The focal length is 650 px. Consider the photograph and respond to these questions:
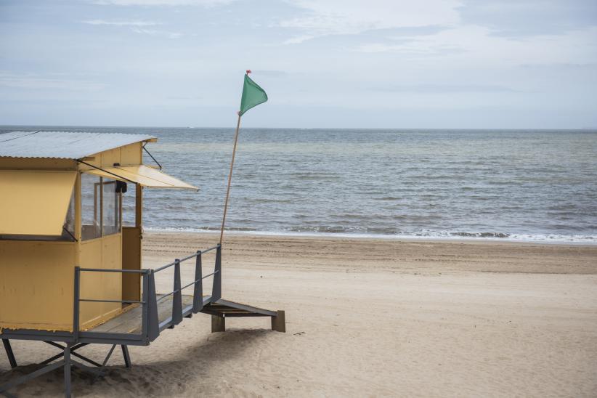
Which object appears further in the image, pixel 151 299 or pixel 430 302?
pixel 430 302

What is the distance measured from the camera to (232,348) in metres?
10.6

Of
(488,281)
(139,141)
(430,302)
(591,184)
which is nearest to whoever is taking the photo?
(139,141)

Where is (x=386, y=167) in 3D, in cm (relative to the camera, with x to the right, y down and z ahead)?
(891, -319, 6556)

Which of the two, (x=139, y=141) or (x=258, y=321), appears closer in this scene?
(x=139, y=141)

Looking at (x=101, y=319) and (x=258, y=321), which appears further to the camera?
(x=258, y=321)

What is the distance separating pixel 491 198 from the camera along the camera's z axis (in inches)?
1553

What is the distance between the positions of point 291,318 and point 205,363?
114 inches

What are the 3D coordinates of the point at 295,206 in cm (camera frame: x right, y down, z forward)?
(-17, 40, 3431)

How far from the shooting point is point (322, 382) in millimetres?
9164

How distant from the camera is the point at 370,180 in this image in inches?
2013

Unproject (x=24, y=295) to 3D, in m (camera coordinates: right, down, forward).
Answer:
(-3.15, 1.12, 7.46)

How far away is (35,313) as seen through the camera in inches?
294

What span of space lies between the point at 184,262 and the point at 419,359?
9.21 meters

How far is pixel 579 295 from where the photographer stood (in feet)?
48.6

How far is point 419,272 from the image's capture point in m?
17.4

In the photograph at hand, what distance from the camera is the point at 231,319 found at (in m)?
12.5

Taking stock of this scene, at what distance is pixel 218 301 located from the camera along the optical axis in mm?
10328

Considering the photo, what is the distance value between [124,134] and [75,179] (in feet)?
6.85

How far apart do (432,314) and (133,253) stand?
20.5 feet

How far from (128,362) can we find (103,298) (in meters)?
1.33

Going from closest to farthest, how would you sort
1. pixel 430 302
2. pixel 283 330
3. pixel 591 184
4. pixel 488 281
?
pixel 283 330, pixel 430 302, pixel 488 281, pixel 591 184

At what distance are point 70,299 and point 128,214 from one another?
24201 mm
